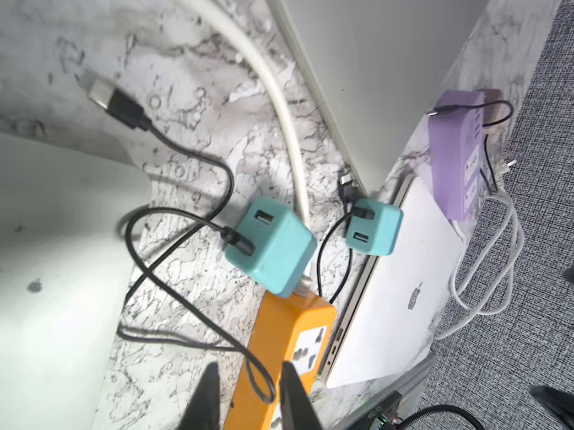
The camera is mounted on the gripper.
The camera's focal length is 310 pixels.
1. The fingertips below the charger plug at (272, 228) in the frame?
Yes.
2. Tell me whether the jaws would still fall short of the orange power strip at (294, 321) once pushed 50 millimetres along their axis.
Yes.
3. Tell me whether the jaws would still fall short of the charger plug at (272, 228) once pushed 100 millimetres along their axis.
No.
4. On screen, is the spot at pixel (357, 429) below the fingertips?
Yes.
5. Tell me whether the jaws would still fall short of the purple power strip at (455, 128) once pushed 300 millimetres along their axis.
No.
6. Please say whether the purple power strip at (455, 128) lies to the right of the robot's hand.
Yes.
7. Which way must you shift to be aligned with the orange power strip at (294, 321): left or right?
Right, judging by the image.
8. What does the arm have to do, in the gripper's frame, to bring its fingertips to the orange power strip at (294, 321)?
It's 31 millimetres right, 57 millimetres down and 75 millimetres forward.
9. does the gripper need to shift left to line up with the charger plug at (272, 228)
No.
